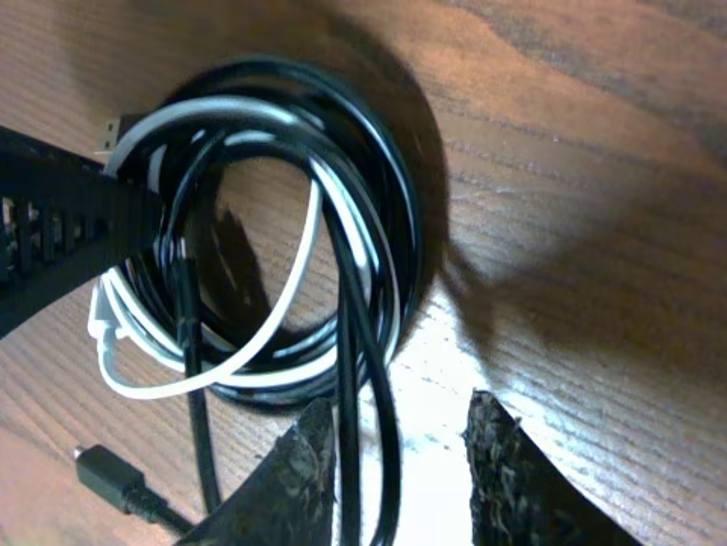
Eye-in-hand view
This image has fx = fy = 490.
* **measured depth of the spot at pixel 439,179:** 11.9 centimeters
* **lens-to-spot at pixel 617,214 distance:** 10.1 centimeters
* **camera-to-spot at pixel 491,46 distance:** 10.9 centimeters
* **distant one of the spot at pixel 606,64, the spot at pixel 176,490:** the spot at pixel 176,490
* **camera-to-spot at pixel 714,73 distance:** 9.0 centimeters
